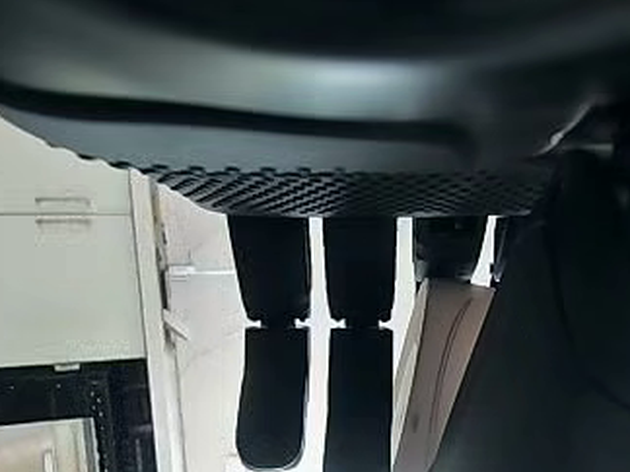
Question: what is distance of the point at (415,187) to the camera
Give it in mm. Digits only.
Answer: 87

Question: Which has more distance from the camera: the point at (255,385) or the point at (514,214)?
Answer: point at (255,385)

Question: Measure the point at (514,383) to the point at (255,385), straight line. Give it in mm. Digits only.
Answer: 99

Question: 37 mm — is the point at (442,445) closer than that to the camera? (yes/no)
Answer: no

